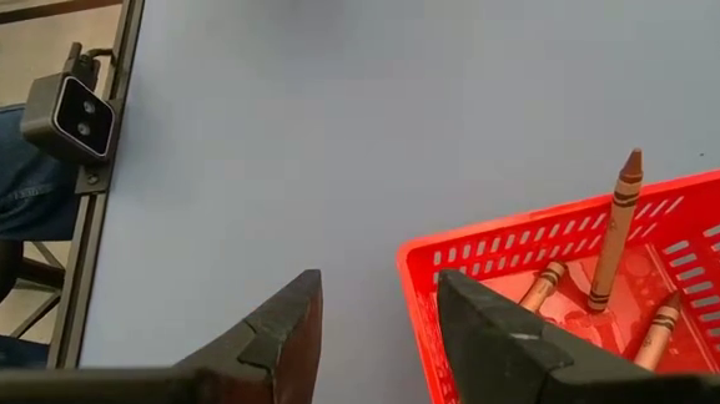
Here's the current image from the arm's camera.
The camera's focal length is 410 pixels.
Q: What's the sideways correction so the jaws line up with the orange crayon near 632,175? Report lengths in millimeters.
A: 104 millimeters to the right
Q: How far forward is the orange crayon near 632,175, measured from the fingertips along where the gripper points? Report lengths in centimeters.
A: 5.9 centimeters
